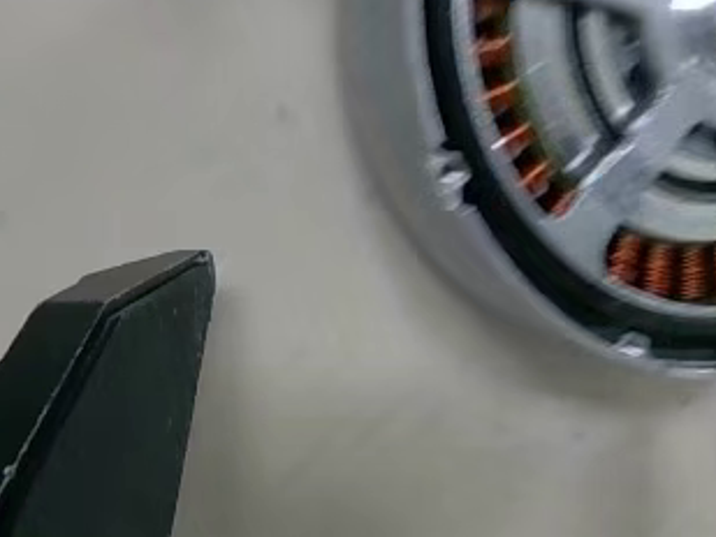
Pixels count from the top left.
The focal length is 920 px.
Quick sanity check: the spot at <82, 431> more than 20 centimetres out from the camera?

no

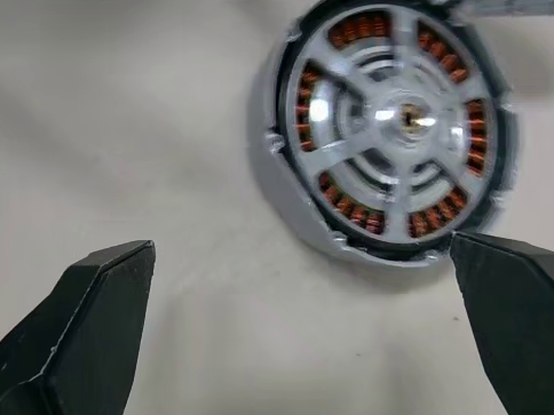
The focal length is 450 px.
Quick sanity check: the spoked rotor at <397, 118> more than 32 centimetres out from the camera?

no

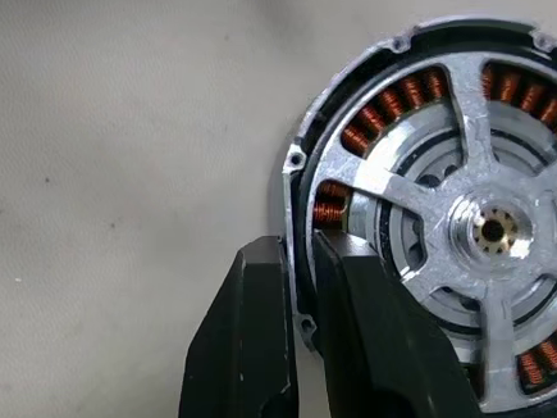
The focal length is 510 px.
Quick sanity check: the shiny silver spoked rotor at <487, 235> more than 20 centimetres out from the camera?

no

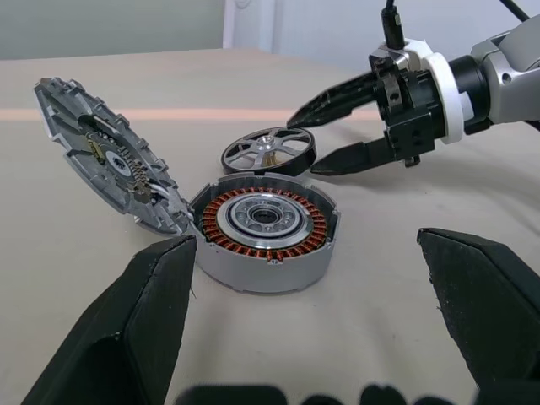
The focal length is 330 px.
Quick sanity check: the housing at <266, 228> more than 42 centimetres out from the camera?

no

